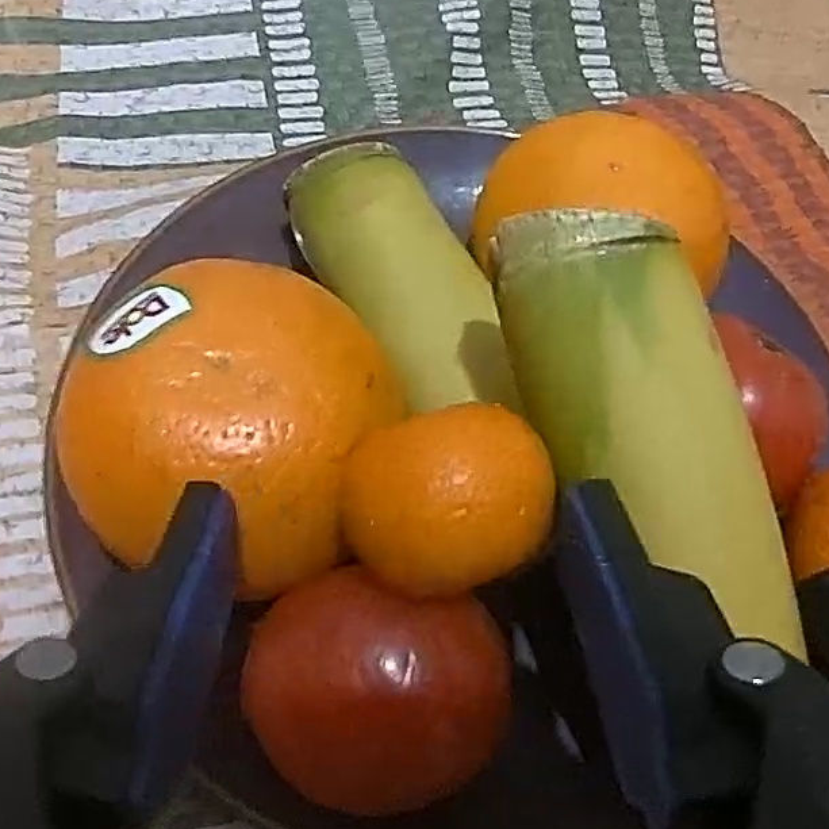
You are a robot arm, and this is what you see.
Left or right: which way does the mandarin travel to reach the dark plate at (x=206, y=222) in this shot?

left

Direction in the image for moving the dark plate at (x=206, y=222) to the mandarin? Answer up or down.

down

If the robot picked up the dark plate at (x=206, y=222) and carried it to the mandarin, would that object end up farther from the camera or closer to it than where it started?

closer

